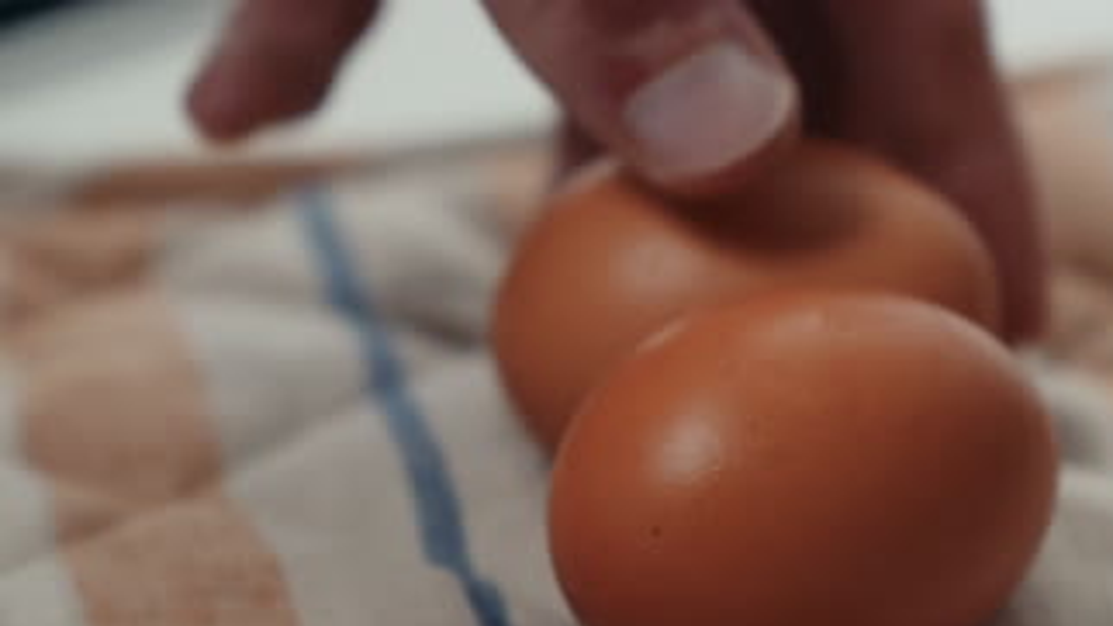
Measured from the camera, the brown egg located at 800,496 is 0.323 metres away.
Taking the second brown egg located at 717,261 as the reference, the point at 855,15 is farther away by 0.057 metres.
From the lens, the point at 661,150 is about 0.358 metres away.
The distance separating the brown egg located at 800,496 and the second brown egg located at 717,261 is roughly 0.044 metres.
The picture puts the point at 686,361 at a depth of 0.333 metres.
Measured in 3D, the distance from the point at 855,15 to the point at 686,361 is 0.096 metres.
